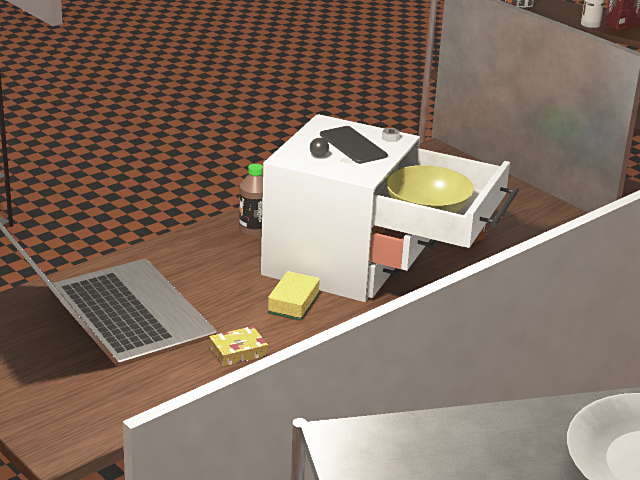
Prompt: In this picture, how far from the camera is the sponge at (x=293, y=296)? [m]
Response: 2.51 metres from the camera.

Prompt: Given 6.3 metres, is the bowl at (x=430, y=187) nearer the camera than that?
Response: yes

Prompt: From the camera, how far is the phone at (x=353, y=144)? [m]
Response: Depth: 2.60 metres.

Prompt: Checking: how far is the laptop at (x=128, y=309) from my camera right now? [m]
Response: It's roughly 2.49 metres from the lens.

Prompt: Work out how far the spot at pixel (x=218, y=203) is from the camera's viewpoint. [m]
Response: About 4.19 metres from the camera.

Prompt: how far away is the spot at pixel (x=357, y=215) from the camera in this shot
[m]
Response: I'd estimate 2.49 metres.

Prompt: Give me the range from the camera to the spot at pixel (x=503, y=341). [m]
Response: The depth is 2.28 metres.

